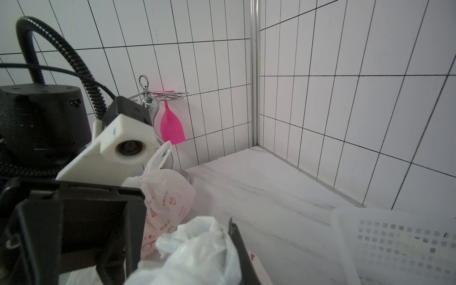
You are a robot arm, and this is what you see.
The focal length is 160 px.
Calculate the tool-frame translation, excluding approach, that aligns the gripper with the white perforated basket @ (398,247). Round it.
Right: 29 centimetres / down: 18 centimetres.
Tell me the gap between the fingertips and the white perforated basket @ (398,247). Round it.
36 centimetres.
